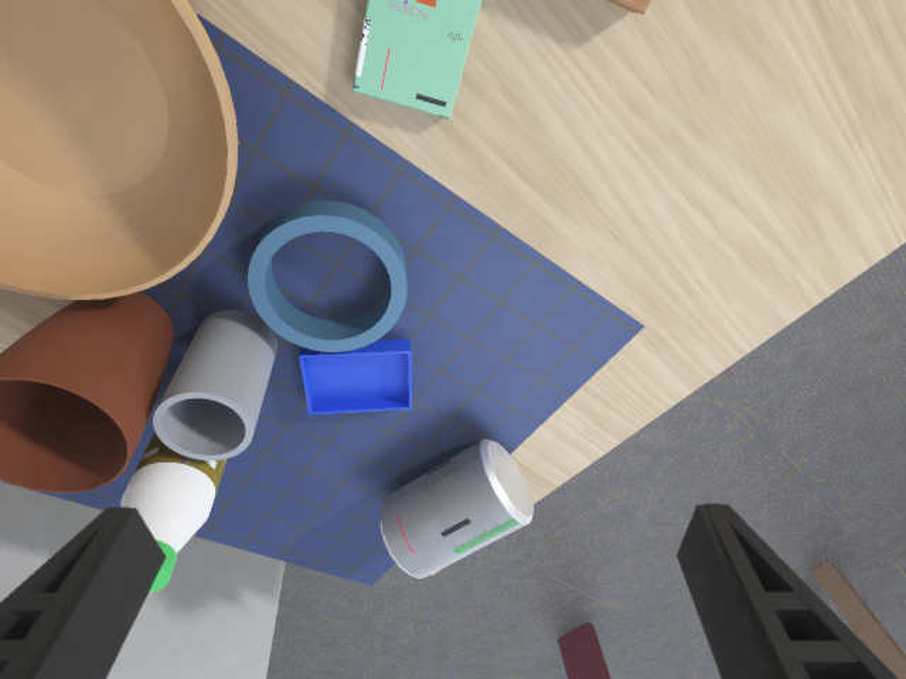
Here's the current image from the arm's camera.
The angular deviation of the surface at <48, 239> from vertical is 52°.
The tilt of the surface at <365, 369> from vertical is 90°.
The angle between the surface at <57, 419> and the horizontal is 84°.
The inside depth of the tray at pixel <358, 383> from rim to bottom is 13 millimetres.
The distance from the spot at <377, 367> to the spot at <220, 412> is 110 millimetres.
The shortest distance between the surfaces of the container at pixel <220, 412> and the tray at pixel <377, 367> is 16 millimetres.
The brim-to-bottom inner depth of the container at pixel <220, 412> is 82 millimetres.
